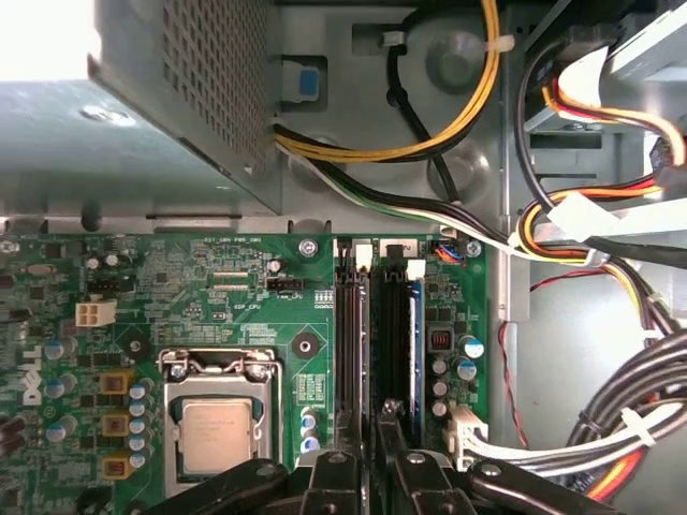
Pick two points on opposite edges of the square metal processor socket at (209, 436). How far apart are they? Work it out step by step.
Real size: about 3.1 cm
Edge pixels: (180, 436), (251, 436)
Size in the image = 251 - 180 = 71 px
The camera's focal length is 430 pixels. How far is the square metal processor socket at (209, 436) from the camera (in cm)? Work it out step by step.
Distance from the camera = focal length * real size / size in the image = 430 * 3.1 / 71 = 18.8 cm
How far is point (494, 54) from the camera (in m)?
0.140
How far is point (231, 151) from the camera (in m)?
0.107
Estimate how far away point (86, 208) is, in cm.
16.9
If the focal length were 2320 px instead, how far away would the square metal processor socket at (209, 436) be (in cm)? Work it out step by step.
Distance from the camera = focal length * real size / size in the image = 2320 * 3.1 / 71 = 101.3 cm
